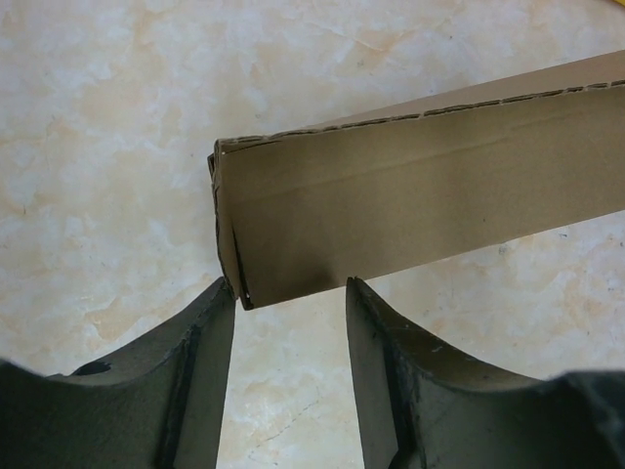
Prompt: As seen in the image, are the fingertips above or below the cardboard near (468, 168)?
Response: The fingertips appear below the cardboard near (468, 168) in the image.

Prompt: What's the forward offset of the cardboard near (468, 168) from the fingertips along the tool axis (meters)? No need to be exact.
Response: Approx. 0.04 m.

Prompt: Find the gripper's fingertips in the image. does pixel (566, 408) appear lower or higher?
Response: Pixel (566, 408) is lower in the image.

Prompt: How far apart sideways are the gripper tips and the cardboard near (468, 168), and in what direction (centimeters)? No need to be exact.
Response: 7 cm to the right, roughly.

